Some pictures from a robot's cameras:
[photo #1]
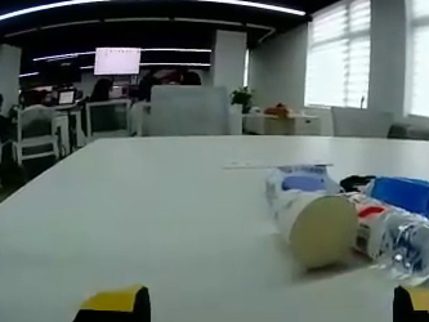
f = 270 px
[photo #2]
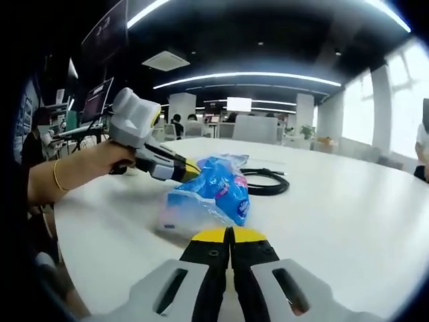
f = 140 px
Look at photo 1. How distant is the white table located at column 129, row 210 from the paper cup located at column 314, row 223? 0.9 ft.
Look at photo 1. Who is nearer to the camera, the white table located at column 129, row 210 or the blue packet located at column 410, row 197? The blue packet.
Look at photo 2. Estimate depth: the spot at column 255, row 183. 1.0 ft.
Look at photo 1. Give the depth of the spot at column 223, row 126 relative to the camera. 5.1 ft.
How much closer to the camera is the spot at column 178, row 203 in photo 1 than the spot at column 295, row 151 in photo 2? 1.4 ft.
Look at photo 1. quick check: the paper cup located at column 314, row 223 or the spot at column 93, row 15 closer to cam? The paper cup located at column 314, row 223.
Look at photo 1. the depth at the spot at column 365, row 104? 10.0 ft.
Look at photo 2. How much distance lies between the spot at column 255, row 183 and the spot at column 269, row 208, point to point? 0.3 ft.
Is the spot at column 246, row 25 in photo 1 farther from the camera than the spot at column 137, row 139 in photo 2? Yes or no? Yes.
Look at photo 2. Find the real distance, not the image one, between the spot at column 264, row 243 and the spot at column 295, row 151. 2.9 ft.
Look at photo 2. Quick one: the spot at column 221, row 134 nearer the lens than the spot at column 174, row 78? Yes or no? Yes.
